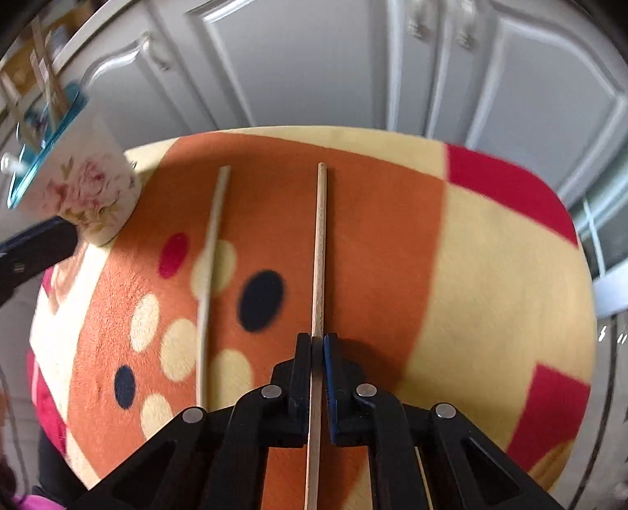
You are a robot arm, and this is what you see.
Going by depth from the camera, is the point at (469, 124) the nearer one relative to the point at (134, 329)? no
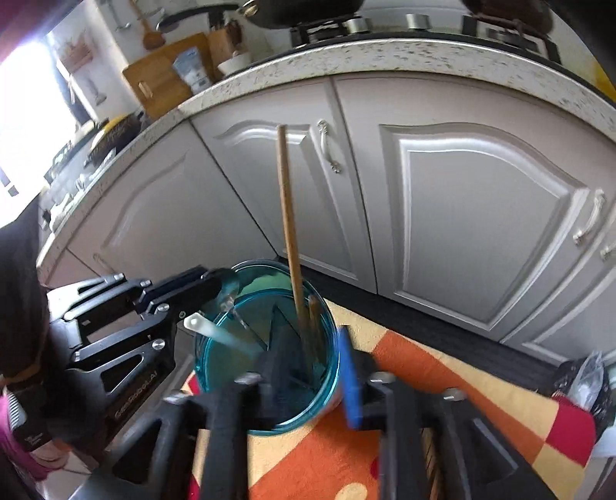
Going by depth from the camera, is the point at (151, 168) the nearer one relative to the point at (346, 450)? no
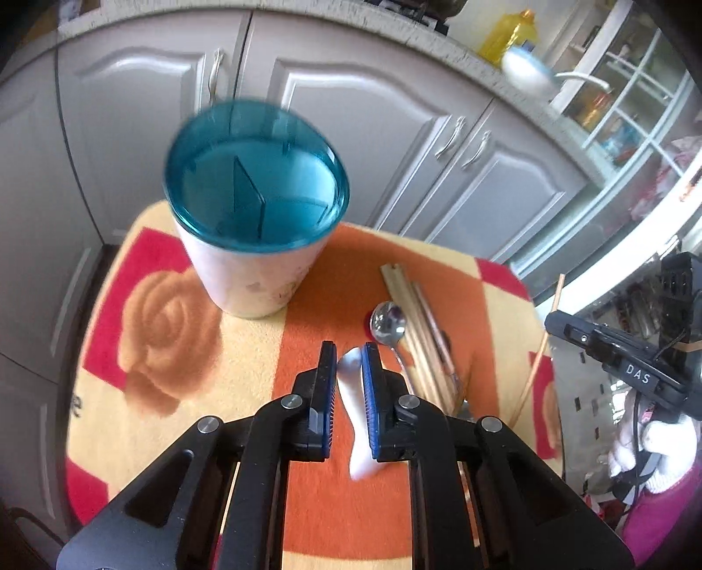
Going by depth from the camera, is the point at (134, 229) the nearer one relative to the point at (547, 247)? yes
